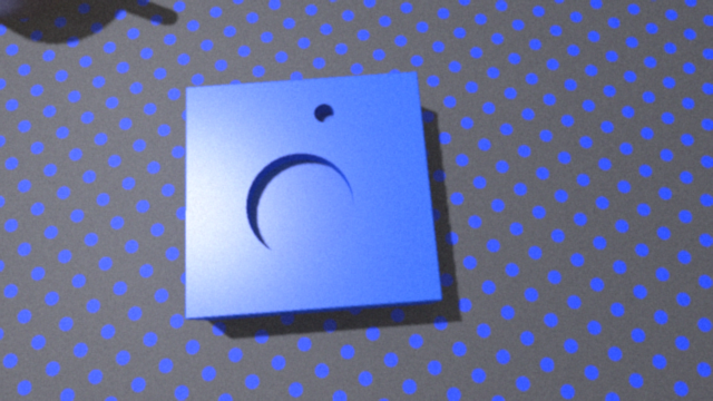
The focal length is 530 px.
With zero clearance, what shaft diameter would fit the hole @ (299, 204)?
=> 4.8 cm.
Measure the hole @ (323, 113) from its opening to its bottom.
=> 1.0 cm.
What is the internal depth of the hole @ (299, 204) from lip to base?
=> 1.0 cm.
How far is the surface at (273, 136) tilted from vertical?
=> 90 deg.
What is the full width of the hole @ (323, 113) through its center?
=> 0.9 cm.
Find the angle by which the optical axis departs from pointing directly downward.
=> 14 deg.
